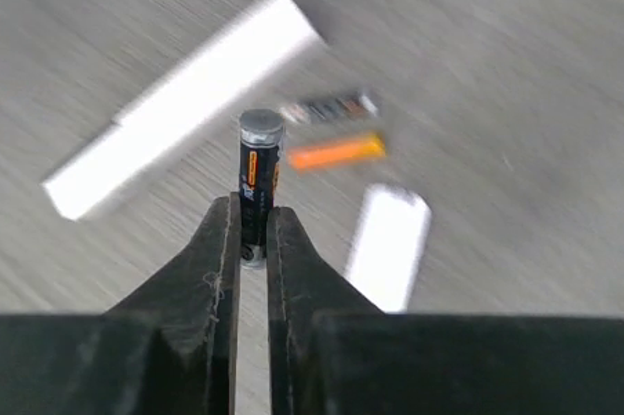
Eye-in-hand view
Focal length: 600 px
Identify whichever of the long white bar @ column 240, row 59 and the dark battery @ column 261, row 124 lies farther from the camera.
the long white bar

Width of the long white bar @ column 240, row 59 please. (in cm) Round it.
3 centimeters

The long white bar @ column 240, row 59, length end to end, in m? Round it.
0.15 meters

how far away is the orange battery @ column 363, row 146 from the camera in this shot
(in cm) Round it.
27 centimeters

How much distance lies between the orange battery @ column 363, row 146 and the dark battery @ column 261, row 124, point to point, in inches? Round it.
6 inches

